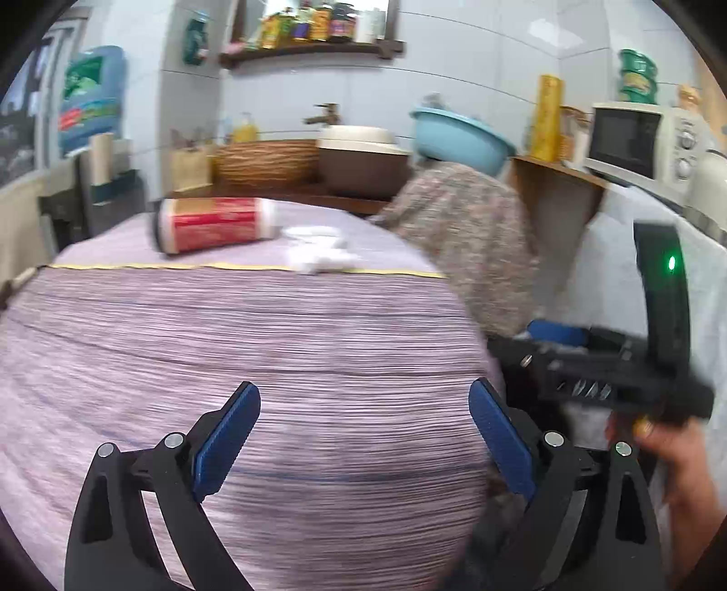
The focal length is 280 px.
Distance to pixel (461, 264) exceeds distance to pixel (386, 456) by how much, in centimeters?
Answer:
56.5 centimeters
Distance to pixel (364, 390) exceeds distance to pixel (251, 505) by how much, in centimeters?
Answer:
8.1 centimeters
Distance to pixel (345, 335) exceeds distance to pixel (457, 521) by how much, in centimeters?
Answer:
12.6 centimeters
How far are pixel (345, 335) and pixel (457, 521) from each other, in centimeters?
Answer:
17.4 centimeters
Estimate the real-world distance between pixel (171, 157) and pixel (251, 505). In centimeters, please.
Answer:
106.8 centimeters
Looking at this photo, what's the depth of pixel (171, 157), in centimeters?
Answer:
70.8 centimeters
